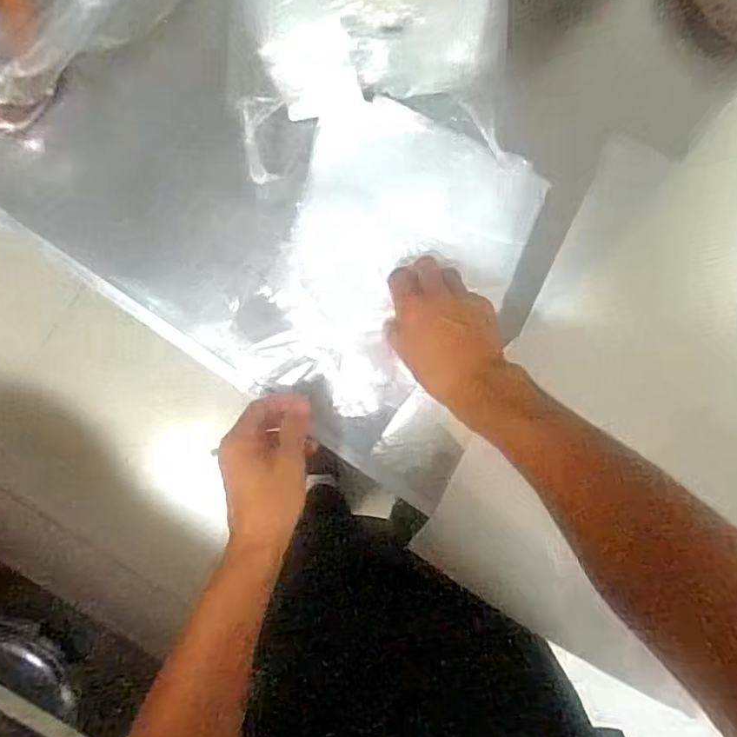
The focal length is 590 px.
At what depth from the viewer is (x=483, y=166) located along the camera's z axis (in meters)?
0.572

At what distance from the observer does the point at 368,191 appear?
55.9 centimetres

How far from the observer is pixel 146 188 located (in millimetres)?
560

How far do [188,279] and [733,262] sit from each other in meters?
0.611

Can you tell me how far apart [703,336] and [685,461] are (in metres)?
0.151

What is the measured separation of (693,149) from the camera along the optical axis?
0.660 metres

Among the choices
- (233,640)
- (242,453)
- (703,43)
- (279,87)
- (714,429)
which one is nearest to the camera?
(233,640)

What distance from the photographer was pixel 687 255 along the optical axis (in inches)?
27.39

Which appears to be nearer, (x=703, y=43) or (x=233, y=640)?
(x=233, y=640)

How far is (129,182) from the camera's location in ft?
1.835

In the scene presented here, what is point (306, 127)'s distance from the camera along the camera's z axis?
545 millimetres

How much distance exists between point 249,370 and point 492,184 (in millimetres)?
297

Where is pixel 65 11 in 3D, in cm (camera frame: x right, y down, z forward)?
(-23.6, -27.8, 45.0)

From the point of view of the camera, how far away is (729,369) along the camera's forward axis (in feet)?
2.269

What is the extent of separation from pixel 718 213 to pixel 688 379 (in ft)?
0.645

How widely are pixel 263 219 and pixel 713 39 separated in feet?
1.701

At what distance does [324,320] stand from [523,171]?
249mm

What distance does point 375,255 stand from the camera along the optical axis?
22.12 inches

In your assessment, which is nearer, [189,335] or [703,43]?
[189,335]

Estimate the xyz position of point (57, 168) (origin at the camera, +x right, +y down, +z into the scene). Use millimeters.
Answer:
(-297, -191, 555)

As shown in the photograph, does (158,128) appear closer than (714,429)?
Yes

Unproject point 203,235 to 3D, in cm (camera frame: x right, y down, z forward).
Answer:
(-15.8, -12.8, 56.0)

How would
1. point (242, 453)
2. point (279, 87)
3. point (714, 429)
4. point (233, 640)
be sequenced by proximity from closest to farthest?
point (233, 640) → point (242, 453) → point (279, 87) → point (714, 429)
